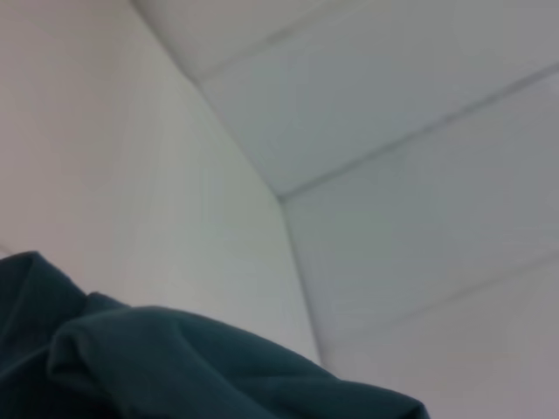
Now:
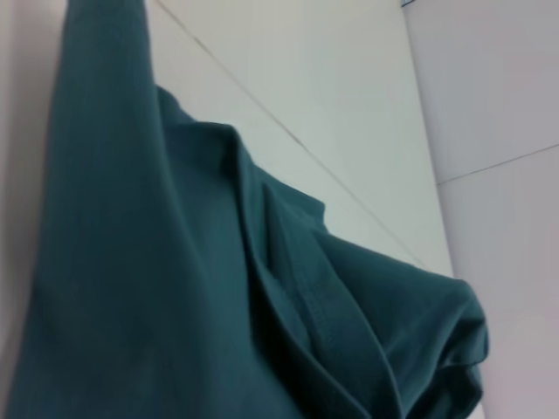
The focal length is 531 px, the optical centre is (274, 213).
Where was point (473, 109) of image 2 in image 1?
[336, 281]
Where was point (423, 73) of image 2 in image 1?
[293, 250]
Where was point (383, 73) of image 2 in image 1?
[259, 264]
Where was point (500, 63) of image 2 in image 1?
[352, 242]
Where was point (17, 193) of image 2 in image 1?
out of view
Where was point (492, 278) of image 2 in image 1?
out of view
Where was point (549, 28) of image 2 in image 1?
[385, 214]
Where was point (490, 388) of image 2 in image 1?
out of view
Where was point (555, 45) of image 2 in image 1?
[391, 229]
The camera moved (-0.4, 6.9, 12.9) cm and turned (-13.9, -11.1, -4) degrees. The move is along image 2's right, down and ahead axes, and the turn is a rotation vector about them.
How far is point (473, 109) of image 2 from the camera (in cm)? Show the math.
Match in image 1: (336, 281)
Lens distortion: small
With the camera's turn undone = (336, 281) rotated by (13.9, 11.1, 4) degrees = (444, 159)
Parallax in y = 159 - 109 = 50 px
Pixels from centre = 159 - 213 = -54 px
Depth = (focal length * move down - pixels from centre * move ahead) / parallax = (531 * 6.9 - (-54) * 12.9) / 50 = (3663.9 - (-696.6)) / 50 = 4360.5 / 50 = 87.2 cm
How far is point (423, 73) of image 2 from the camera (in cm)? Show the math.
Match in image 1: (293, 250)
Lens distortion: small
With the camera's turn undone = (293, 250) rotated by (13.9, 11.1, 4) degrees = (401, 124)
Parallax in y = 124 - 73 = 51 px
Pixels from centre = 124 - 213 = -89 px
Depth = (focal length * move down - pixels from centre * move ahead) / parallax = (531 * 6.9 - (-89) * 12.9) / 51 = (3663.9 - (-1148.1)) / 51 = 4812 / 51 = 94.4 cm
